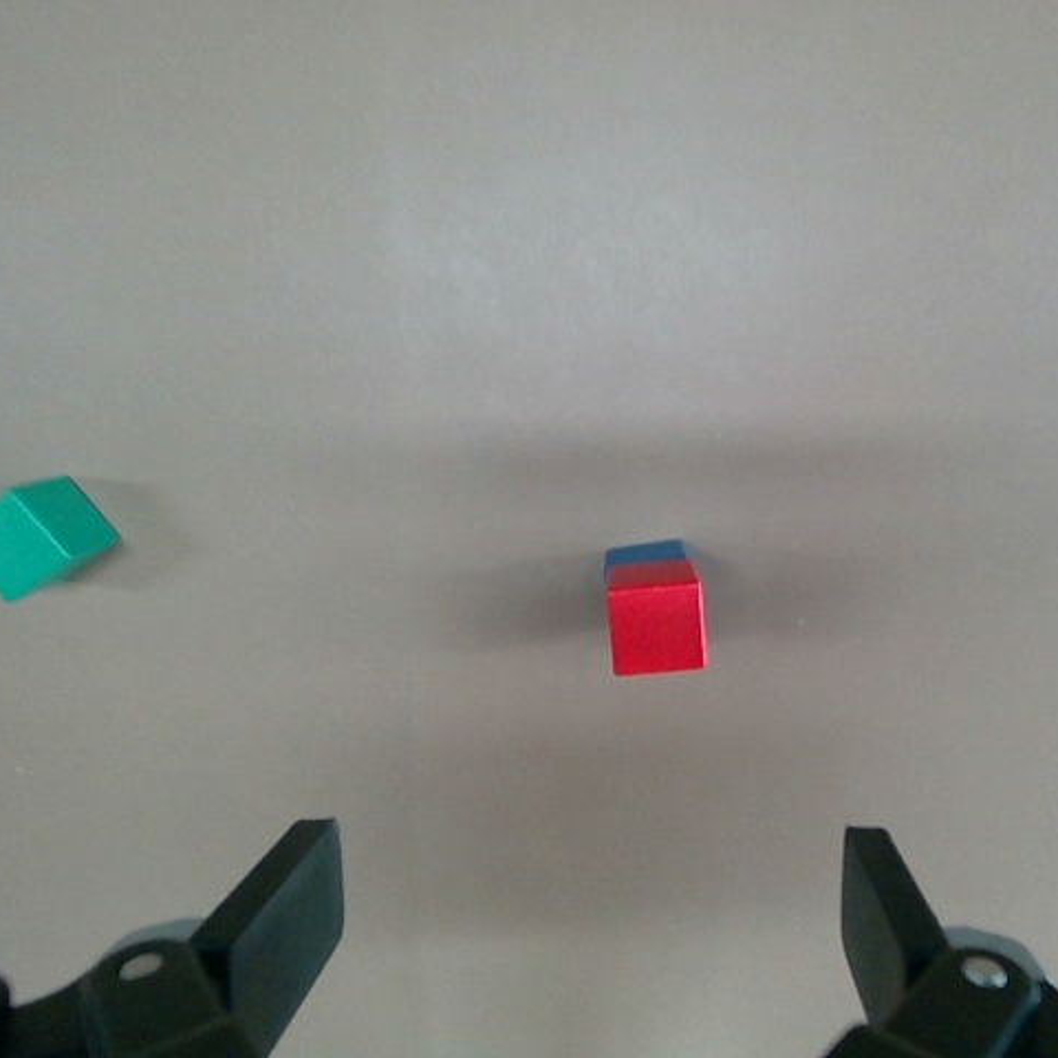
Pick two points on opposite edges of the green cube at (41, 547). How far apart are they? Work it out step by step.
Actual span: about 5.6 cm
Edge pixels: (1, 494), (65, 578)
Span in the image = sqrt((65 - 1)^2 + (578 - 494)^2) = 106 px
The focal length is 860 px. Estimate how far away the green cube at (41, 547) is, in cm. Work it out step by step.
Depth = focal length * actual span / span in the image = 860 * 5.6 / 106 = 45.4 cm
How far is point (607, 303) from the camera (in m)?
0.503
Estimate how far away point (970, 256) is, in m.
0.506
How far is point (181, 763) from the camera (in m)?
0.560
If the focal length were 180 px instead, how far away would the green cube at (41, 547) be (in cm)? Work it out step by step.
Depth = focal length * actual span / span in the image = 180 * 5.6 / 106 = 9.5 cm
